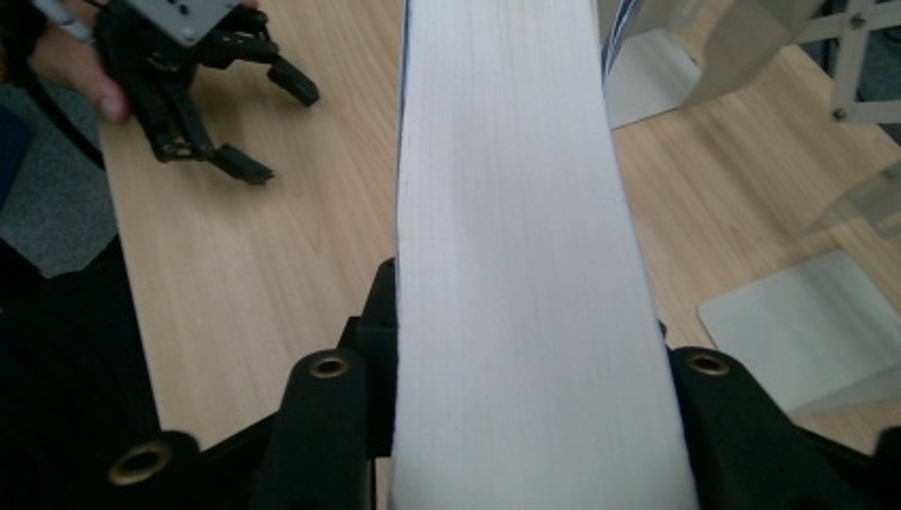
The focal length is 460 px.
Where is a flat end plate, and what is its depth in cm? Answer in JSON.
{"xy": [808, 319], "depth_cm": 32.2}
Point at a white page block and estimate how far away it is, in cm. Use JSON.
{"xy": [511, 192], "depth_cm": 8.0}
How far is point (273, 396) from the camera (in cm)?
28.9
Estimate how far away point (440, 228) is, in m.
0.078
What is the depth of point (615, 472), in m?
0.060
